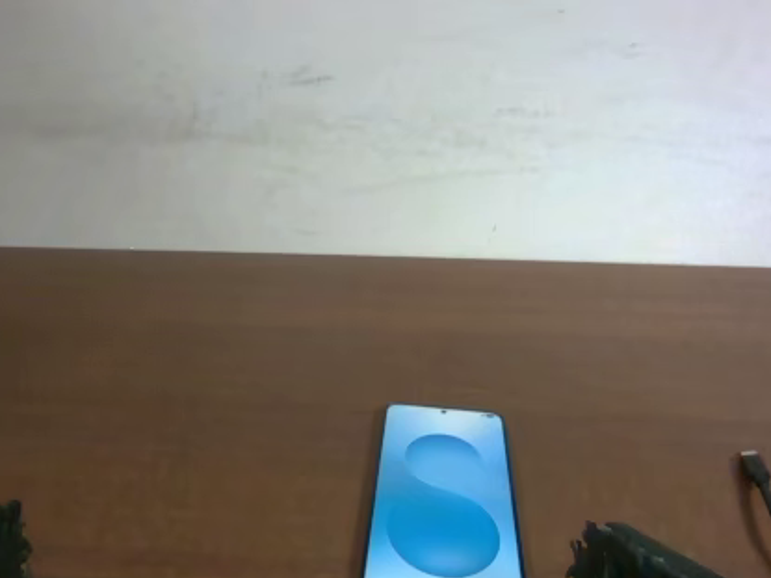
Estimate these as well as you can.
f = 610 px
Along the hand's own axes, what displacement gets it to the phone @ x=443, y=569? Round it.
Right by 6 centimeters, then down by 15 centimeters, then forward by 14 centimeters.
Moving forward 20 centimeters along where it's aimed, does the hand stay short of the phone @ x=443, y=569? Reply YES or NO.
NO.
